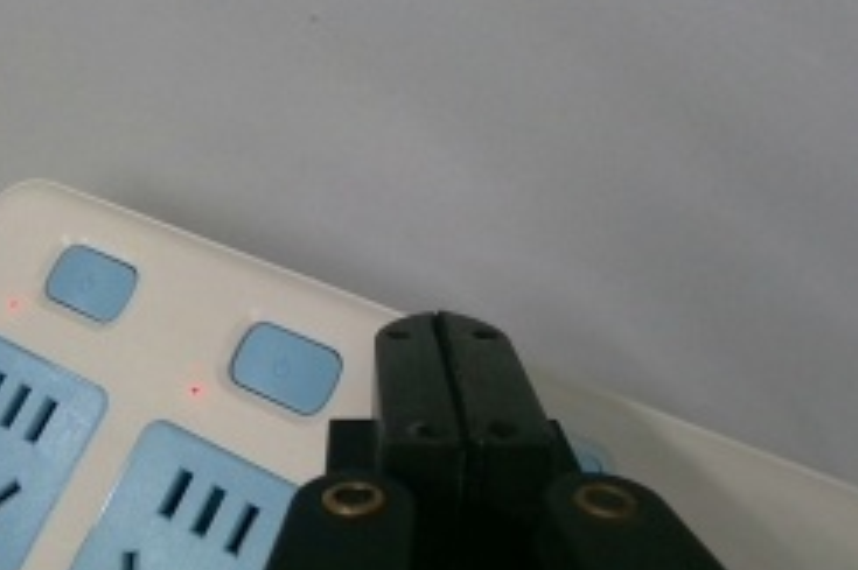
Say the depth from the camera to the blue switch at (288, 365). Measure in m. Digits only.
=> 0.122
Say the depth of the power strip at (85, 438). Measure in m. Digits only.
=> 0.126
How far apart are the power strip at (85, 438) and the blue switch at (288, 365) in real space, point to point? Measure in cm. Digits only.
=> 3.7
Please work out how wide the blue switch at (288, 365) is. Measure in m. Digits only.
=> 0.011
